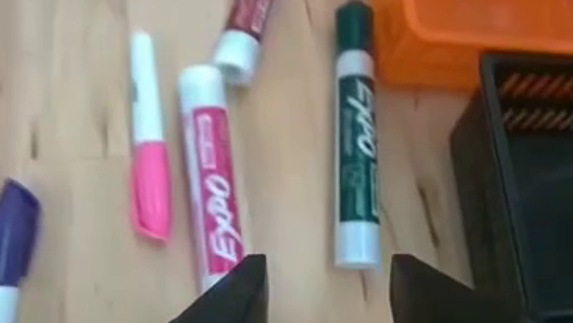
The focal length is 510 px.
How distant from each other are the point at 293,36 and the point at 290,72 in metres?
0.02

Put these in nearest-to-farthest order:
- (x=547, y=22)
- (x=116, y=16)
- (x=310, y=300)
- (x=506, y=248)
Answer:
1. (x=506, y=248)
2. (x=310, y=300)
3. (x=116, y=16)
4. (x=547, y=22)

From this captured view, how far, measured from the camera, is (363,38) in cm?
22.7

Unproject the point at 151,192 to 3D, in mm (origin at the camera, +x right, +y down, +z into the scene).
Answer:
(-51, 12, 190)

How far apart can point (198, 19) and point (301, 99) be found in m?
0.06

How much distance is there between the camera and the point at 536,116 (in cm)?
22.8

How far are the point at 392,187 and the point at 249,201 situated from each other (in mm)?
64

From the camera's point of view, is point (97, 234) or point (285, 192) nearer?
point (97, 234)

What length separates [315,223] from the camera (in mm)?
211

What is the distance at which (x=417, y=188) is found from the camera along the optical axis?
22.6 centimetres

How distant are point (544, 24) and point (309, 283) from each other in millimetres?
188

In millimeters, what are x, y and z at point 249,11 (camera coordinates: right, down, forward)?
(-16, -63, 217)

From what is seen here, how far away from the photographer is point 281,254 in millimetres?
203

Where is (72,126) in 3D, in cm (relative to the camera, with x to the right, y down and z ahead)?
(-8.5, -1.4, 20.2)

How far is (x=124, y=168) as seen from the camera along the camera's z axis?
7.90 inches

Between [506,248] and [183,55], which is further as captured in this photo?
[183,55]

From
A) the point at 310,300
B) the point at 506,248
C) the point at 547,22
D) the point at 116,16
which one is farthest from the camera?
the point at 547,22

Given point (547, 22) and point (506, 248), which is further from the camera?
point (547, 22)

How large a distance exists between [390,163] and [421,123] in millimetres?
27

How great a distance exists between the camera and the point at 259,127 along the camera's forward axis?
0.719ft

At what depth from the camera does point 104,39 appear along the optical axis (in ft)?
0.71

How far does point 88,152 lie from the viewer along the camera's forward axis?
20.0 cm

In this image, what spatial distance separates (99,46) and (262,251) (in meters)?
0.11
